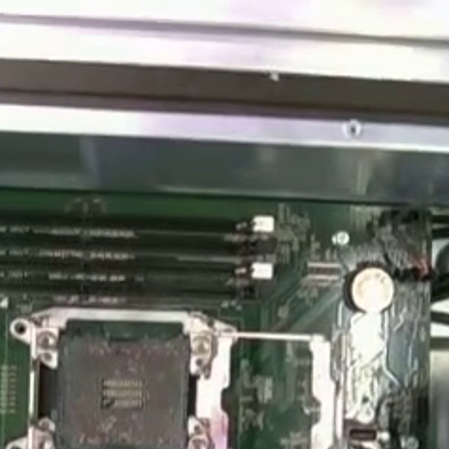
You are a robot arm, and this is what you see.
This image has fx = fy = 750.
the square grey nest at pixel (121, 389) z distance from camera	34.0 cm
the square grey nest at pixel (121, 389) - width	6.0 cm
